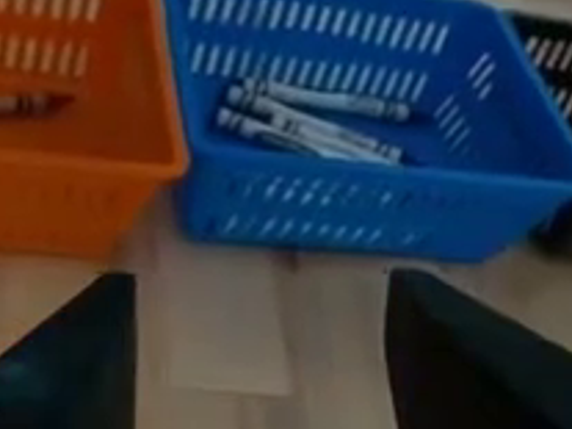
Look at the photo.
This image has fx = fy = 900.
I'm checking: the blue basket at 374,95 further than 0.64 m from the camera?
Nope.
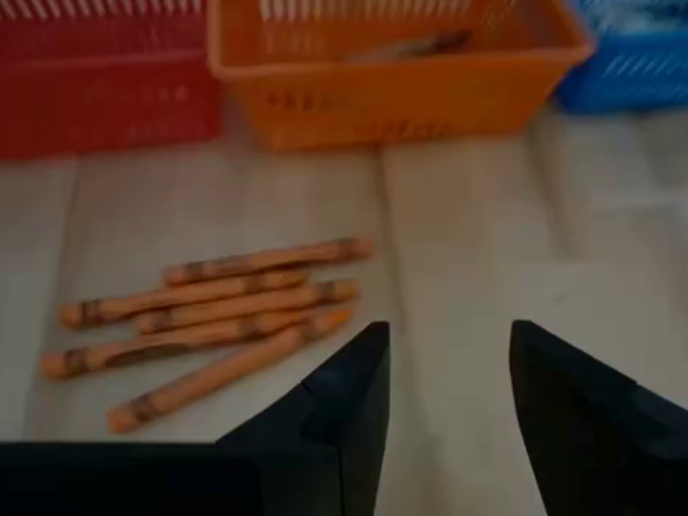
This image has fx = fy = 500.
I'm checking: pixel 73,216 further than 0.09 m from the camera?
Yep.
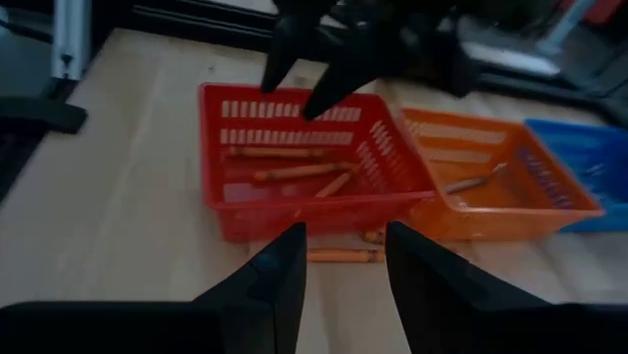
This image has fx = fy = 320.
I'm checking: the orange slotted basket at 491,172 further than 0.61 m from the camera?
Nope.
